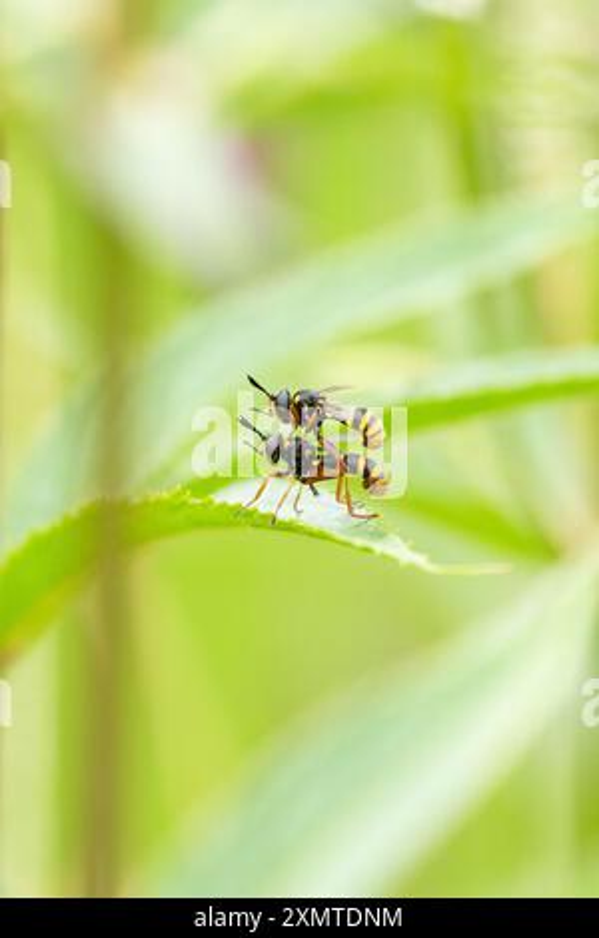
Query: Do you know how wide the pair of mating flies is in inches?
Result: 0.5 in
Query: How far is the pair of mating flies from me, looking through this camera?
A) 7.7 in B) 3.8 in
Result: A) 7.7 in
